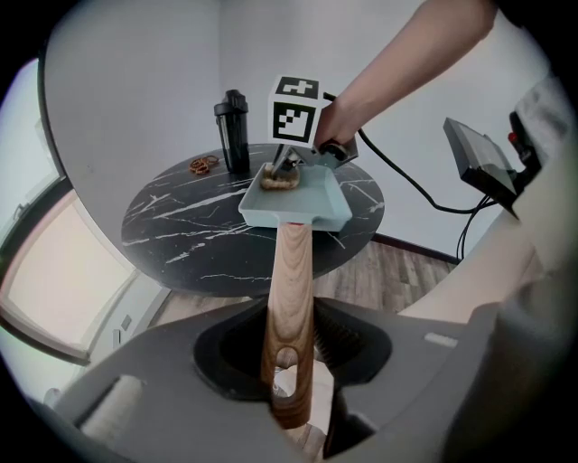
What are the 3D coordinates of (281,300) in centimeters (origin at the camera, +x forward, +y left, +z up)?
(8.8, 0.5, -4.8)

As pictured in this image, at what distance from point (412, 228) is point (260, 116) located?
1.420 meters

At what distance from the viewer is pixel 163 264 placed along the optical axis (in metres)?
0.153

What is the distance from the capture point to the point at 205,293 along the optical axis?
13.5 centimetres

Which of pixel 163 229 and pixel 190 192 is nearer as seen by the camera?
pixel 163 229

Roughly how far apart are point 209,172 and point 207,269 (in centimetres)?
36.6

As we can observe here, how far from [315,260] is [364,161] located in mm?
869

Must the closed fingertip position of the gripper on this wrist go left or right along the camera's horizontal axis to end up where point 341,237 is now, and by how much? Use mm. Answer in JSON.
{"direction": "right", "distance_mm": 74}

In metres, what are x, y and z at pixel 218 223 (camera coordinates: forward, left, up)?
(0.215, 0.120, 0.013)

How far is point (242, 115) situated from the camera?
273mm

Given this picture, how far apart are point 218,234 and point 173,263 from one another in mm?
78

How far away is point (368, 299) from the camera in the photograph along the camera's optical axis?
0.741 m

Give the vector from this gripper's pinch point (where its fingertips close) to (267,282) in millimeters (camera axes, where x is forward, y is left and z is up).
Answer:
(40, 32, -5)

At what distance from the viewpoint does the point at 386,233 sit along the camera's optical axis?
100.5 cm

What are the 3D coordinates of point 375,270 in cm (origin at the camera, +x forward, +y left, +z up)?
(88.9, -63.5, -29.0)

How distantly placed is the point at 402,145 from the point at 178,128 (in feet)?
4.624

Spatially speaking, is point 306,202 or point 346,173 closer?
point 306,202

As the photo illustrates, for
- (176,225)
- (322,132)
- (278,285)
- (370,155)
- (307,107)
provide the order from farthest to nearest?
(370,155) > (176,225) > (322,132) > (307,107) > (278,285)

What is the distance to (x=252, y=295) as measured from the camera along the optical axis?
0.142 m

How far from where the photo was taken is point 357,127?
16.7 centimetres

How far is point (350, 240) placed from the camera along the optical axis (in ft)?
0.657

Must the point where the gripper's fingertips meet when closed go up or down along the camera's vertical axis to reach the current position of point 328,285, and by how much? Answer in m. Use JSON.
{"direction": "down", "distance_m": 0.291}

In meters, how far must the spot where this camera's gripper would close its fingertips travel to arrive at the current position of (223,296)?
0.090

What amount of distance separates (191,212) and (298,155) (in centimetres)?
22.8

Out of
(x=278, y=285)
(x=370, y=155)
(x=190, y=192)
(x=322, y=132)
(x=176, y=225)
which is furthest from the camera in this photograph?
(x=370, y=155)

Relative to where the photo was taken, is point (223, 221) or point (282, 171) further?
point (282, 171)

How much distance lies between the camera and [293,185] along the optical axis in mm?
294
